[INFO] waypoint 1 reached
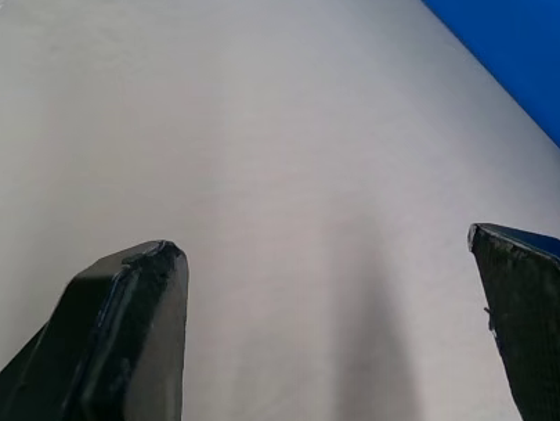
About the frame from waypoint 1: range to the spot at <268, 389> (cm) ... 13.2
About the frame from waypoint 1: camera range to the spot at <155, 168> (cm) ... 16.7
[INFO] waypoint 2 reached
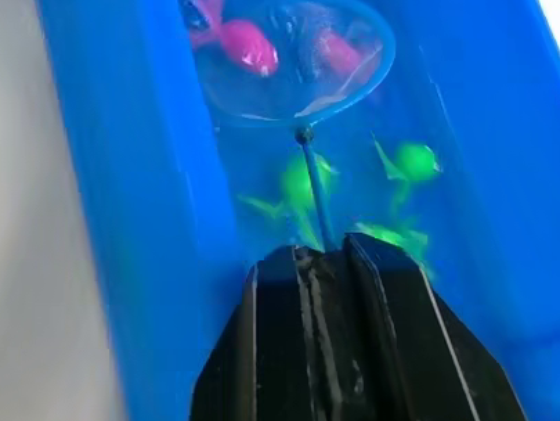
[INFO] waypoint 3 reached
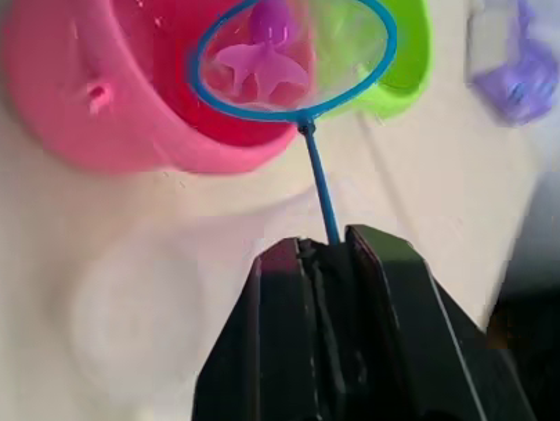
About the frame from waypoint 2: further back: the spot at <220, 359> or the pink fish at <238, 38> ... pink fish at <238, 38>
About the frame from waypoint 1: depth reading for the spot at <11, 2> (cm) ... 20.3
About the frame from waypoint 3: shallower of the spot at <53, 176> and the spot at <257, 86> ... spot at <257, 86>
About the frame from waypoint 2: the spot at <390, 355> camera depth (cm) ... 6.2
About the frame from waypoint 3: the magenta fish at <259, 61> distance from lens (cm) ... 19.3
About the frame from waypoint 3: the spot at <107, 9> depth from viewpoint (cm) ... 18.0
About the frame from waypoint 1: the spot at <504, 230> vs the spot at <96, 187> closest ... spot at <504, 230>
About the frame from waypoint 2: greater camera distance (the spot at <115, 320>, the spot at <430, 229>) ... spot at <430, 229>
